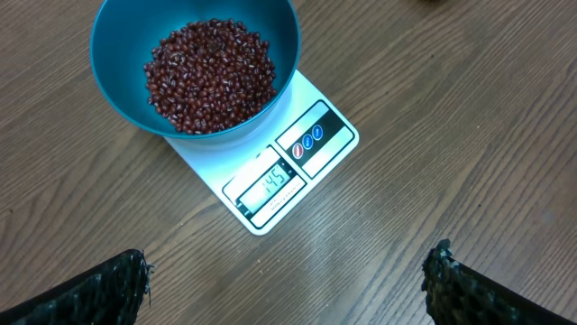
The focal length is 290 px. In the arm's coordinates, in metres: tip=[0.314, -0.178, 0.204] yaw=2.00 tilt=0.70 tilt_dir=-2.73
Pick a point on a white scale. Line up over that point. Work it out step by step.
White scale: pixel (261, 171)
Going straight down, the gripper lands at: (283, 245)
Offset right in the image ~ -0.023 m
Offset up in the image ~ 0.072 m
Image right, in the arm's axes = (cos(yaw), sin(yaw)) = (cos(2.00), sin(2.00)) = (-0.416, 0.909)
Image up, in the arm's axes = (-sin(yaw), cos(yaw)) = (-0.909, -0.416)
Move = offset right * image right + offset up * image up = -0.023 * (-0.416, 0.909) + 0.072 * (-0.909, -0.416) = (-0.056, -0.051) m
New position = tip + move = (0.314, -0.178) + (-0.056, -0.051) = (0.258, -0.229) m
Length of the move = sqrt((-0.056)**2 + (-0.051)**2) = 0.076 m
Lined up before moving (within 0.02 m)? 0.076 >= 0.02, so no
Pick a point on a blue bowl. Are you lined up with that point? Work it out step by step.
Blue bowl: pixel (132, 22)
Going straight down, the gripper lands at: (283, 245)
Offset right in the image ~ -0.141 m
Offset up in the image ~ 0.195 m
Image right, in the arm's axes = (cos(yaw), sin(yaw)) = (cos(2.00), sin(2.00)) = (-0.416, 0.909)
Image up, in the arm's axes = (-sin(yaw), cos(yaw)) = (-0.909, -0.416)
Move = offset right * image right + offset up * image up = -0.141 * (-0.416, 0.909) + 0.195 * (-0.909, -0.416) = (-0.119, -0.209) m
New position = tip + move = (0.314, -0.178) + (-0.119, -0.209) = (0.195, -0.387) m
Length of the move = sqrt((-0.119)**2 + (-0.209)**2) = 0.241 m
Lined up (within 0.02 m)? 0.241 >= 0.02, so no
